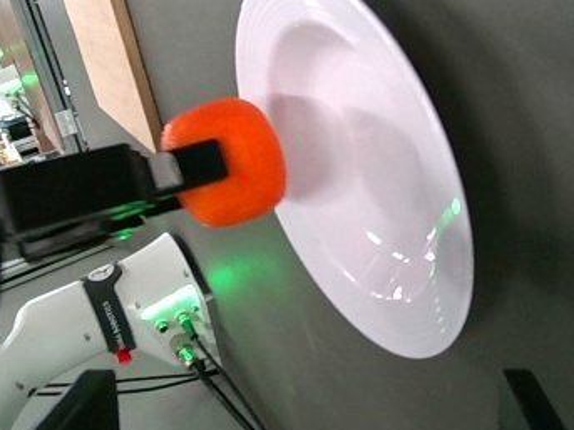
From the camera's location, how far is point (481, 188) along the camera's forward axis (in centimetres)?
29.3

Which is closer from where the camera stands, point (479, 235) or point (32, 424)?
point (479, 235)

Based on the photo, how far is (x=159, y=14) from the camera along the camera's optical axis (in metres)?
0.633

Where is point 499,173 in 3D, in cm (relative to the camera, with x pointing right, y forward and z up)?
(9.4, 27.8, 1.8)

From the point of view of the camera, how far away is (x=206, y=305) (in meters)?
0.938

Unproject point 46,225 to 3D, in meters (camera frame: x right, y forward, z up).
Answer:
(-0.111, 0.309, -0.004)

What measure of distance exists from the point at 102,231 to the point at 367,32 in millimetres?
171

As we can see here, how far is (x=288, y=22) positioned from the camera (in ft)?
1.099

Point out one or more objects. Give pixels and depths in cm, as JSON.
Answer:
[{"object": "orange", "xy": [233, 159], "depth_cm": 36.0}, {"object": "plate", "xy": [374, 196], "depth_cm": 36.8}]

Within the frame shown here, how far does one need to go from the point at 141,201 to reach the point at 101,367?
78.8 cm

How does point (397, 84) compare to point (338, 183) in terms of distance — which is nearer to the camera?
point (397, 84)

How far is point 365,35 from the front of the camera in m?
0.267

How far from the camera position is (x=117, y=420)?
16.0 centimetres

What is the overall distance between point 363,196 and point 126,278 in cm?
63.0

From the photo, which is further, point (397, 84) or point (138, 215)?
point (138, 215)

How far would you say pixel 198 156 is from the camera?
34.8 cm

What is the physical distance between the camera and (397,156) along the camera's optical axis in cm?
33.0
